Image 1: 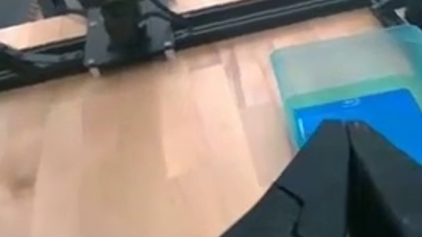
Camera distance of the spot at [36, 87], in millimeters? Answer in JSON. {"answer_mm": 747}
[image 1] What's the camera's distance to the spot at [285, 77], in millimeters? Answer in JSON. {"answer_mm": 598}
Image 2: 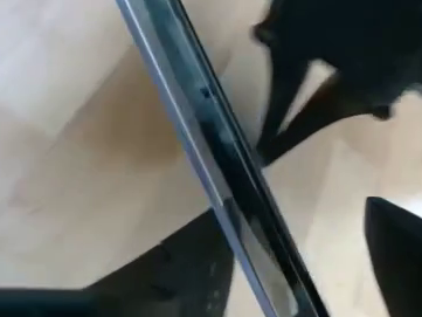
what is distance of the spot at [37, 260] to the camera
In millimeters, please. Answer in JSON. {"answer_mm": 154}
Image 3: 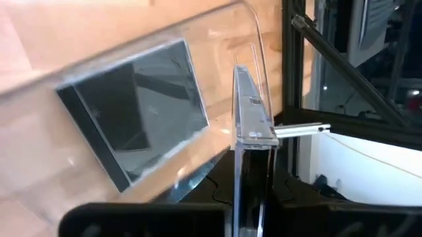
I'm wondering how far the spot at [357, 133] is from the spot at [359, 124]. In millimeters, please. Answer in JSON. {"answer_mm": 22}
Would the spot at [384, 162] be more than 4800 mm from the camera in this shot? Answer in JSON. {"answer": false}
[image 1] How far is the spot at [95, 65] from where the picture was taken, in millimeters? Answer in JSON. {"answer_mm": 730}
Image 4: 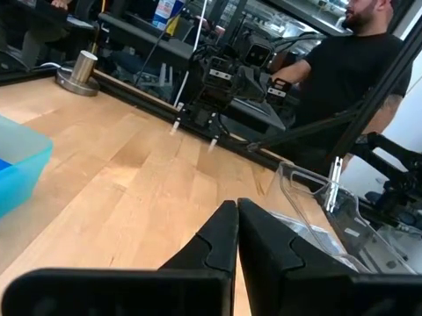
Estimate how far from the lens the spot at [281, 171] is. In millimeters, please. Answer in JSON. {"answer_mm": 804}
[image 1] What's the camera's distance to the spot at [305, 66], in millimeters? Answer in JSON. {"answer_mm": 604}
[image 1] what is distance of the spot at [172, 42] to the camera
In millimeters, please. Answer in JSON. {"answer_mm": 735}
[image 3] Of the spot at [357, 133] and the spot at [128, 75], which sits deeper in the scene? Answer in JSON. {"answer": "spot at [357, 133]"}
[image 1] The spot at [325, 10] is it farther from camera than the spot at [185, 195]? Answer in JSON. {"answer": true}
